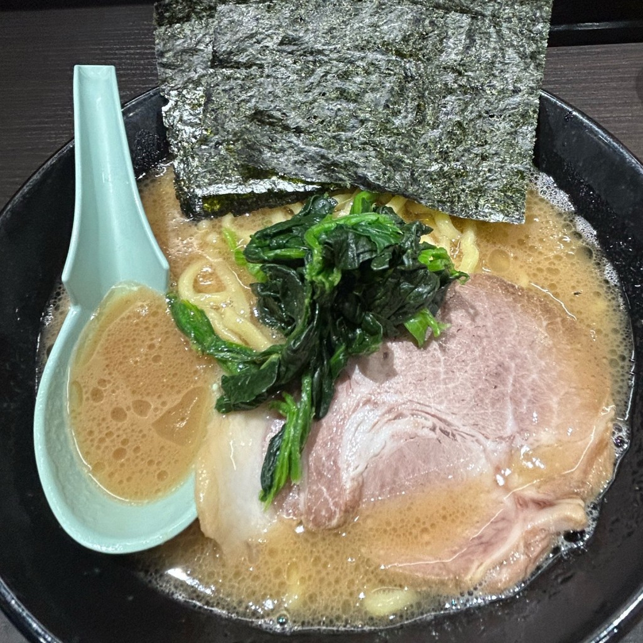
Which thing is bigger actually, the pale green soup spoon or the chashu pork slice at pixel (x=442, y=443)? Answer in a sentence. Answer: my pick is the pale green soup spoon
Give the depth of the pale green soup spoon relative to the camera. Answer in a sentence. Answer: I'd say 0.223 meters.
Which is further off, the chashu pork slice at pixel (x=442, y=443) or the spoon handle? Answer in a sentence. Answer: The spoon handle is the more distant one.
